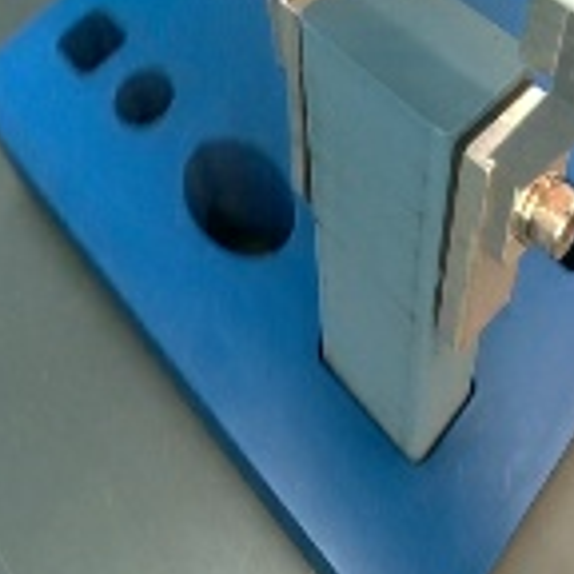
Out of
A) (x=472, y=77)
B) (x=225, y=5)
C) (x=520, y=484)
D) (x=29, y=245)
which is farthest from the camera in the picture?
(x=29, y=245)

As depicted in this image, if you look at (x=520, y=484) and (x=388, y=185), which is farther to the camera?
(x=520, y=484)

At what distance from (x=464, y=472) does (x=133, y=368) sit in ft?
0.453

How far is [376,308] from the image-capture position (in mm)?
154

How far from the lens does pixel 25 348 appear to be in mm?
262

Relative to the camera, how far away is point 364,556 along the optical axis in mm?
164

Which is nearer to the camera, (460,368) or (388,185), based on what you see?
(388,185)

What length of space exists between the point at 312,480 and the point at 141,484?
85mm

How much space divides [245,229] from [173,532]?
0.299 ft

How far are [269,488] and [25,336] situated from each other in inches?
5.33

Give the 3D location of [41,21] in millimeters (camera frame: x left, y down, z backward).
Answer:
(95, -77, -261)

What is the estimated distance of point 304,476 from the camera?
0.573 feet

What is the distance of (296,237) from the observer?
20.7 centimetres

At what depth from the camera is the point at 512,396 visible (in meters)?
0.176

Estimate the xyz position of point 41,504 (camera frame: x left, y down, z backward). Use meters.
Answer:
(0.089, 0.060, -0.234)

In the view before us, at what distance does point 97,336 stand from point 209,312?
0.080 m

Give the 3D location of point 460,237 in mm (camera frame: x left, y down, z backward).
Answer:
(-33, -7, -118)

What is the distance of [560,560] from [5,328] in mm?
225

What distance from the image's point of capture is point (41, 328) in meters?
0.264

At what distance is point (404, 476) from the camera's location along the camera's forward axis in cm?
17.1

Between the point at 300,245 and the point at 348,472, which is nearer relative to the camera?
the point at 348,472

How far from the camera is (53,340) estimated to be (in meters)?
0.261

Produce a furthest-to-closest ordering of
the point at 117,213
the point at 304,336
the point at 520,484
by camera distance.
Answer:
the point at 117,213
the point at 304,336
the point at 520,484
